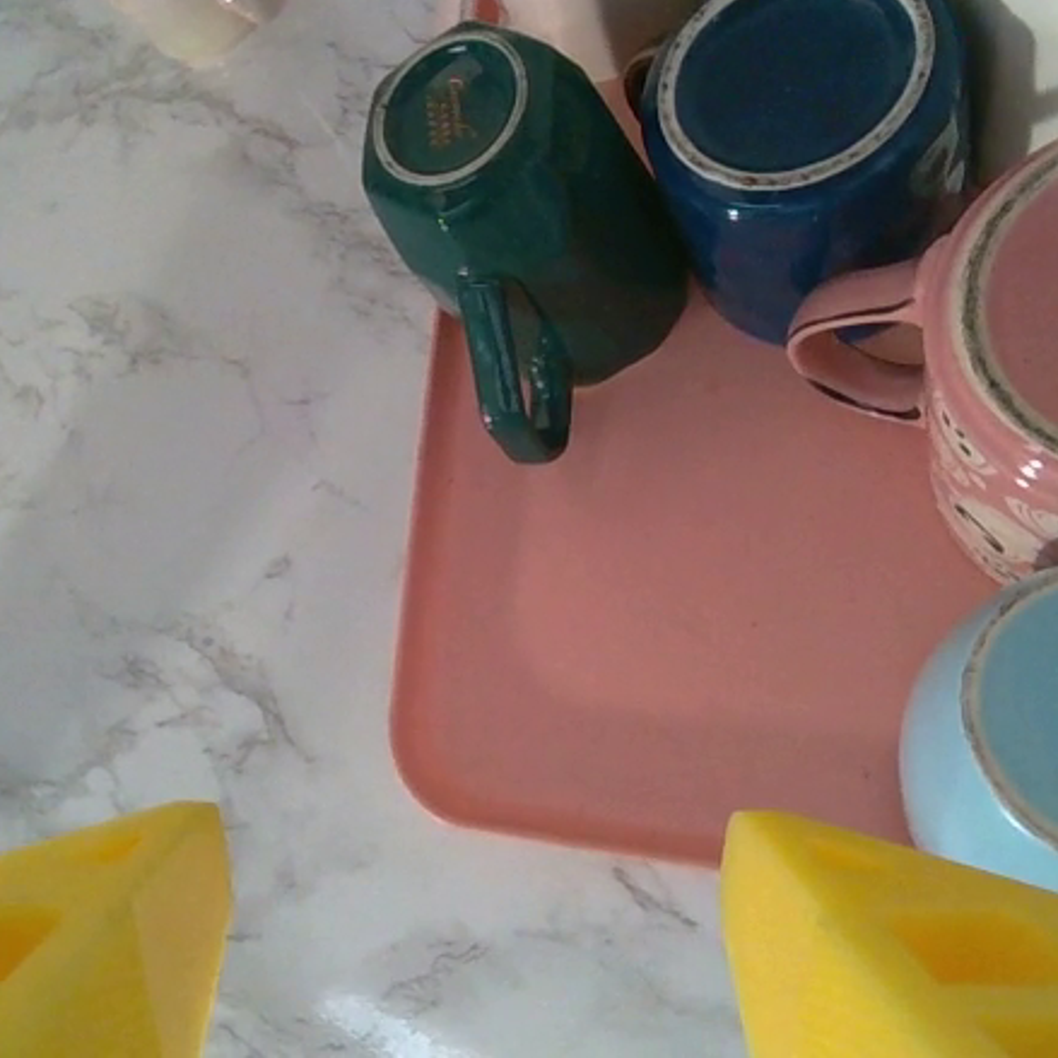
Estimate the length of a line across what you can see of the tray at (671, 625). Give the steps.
Real size ≈ 17.5 cm
Edges: (665, 857), (728, 328)
Size in pixels = √((728 - 665)² + (857 - 328)²) = 533 px
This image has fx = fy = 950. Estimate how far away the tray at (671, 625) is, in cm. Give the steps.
Distance = focal length · real size / size in pixels = 950 · 17.5 / 533 = 31.2 cm
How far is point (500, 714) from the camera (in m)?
0.328
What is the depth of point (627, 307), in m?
0.306
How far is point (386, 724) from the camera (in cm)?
34.8
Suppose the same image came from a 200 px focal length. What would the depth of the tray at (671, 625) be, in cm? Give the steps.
Distance = focal length · real size / size in pixels = 200 · 17.5 / 533 = 6.6 cm
